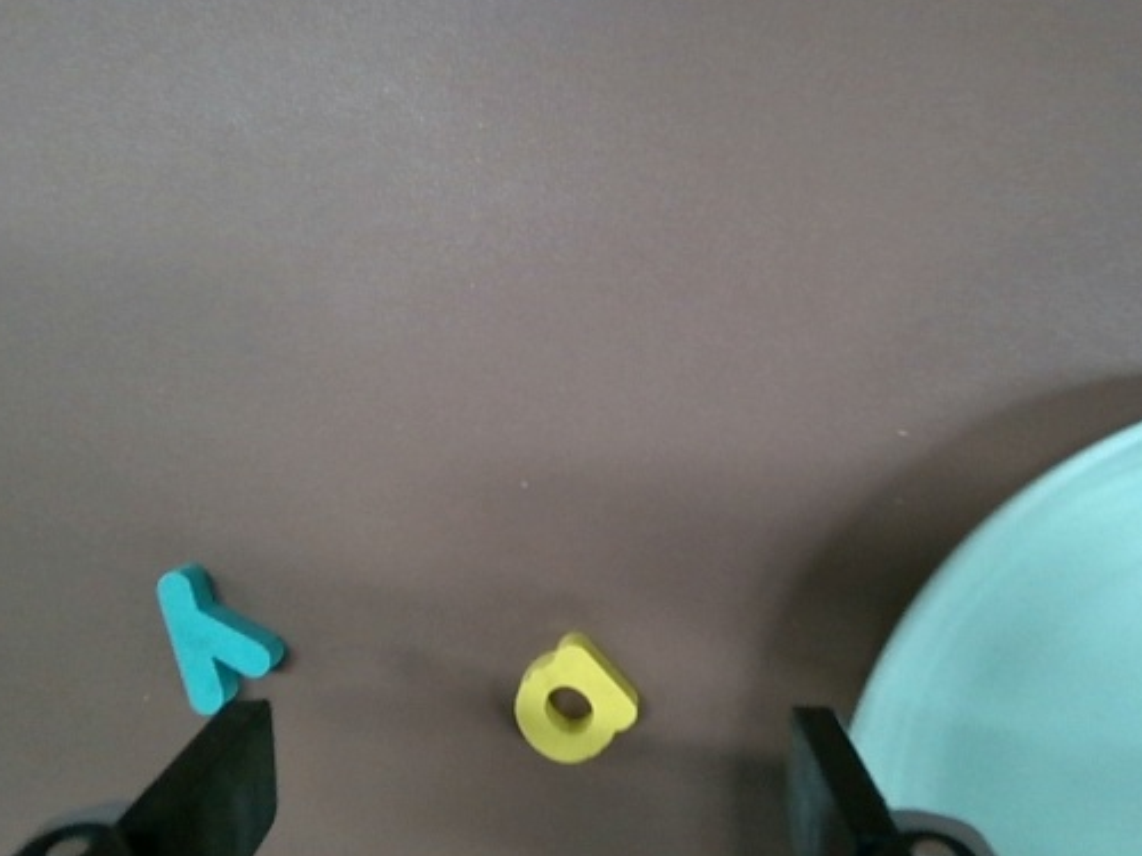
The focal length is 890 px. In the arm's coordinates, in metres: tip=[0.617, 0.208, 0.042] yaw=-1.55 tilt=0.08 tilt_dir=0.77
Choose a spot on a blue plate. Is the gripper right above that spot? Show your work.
Blue plate: pixel (1097, 690)
Going straight down, the gripper lands at: (558, 655)
Gap right in the image ≈ 0.121 m
Gap up in the image ≈ -0.007 m
Image right, in the arm's axes = (cos(yaw), sin(yaw)) = (cos(-1.55), sin(-1.55)) = (0.021, -1.000)
Image up, in the arm's axes = (-sin(yaw), cos(yaw)) = (1.000, 0.021)
Move = gap right × image right + gap up × image up = 0.121 × (0.021, -1.000) + (-0.007) × (1.000, 0.021) = (-0.004, -0.121) m
New position = tip + move = (0.617, 0.208) + (-0.004, -0.121) = (0.613, 0.087) m
Distance to move = √((-0.004)² + (-0.121)²) = 0.121 m
Lined up (within 0.02 m)? 0.121 ≥ 0.02, so no
